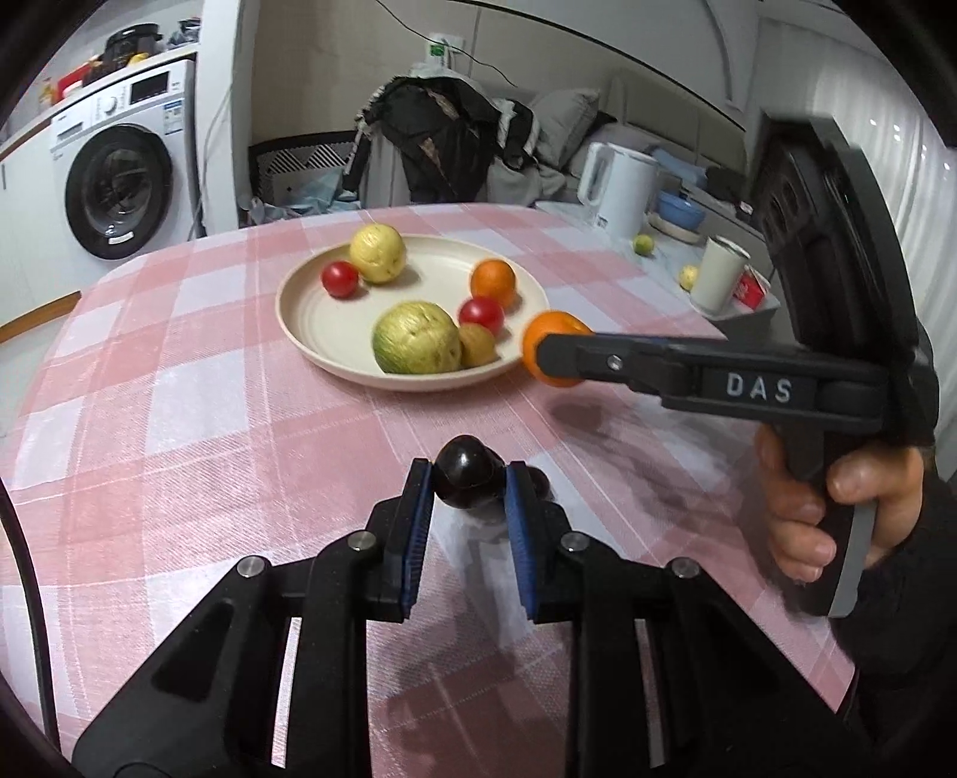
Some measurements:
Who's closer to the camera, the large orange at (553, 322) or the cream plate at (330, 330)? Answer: The large orange, it seems.
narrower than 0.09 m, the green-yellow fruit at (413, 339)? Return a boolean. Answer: true
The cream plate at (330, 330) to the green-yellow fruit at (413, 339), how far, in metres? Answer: The distance is about 0.092 m.
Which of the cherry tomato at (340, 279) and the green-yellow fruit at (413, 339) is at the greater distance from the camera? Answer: The farther one is the cherry tomato.
